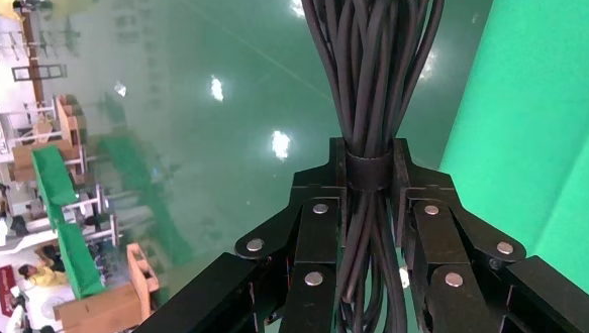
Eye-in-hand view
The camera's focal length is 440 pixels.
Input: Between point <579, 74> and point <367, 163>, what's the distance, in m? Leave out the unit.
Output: 0.261
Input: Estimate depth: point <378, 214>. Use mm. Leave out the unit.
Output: 158
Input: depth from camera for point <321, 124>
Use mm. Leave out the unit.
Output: 605
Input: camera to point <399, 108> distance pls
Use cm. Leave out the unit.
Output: 14.8
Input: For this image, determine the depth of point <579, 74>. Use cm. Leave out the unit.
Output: 31.2
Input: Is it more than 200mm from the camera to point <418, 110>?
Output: yes
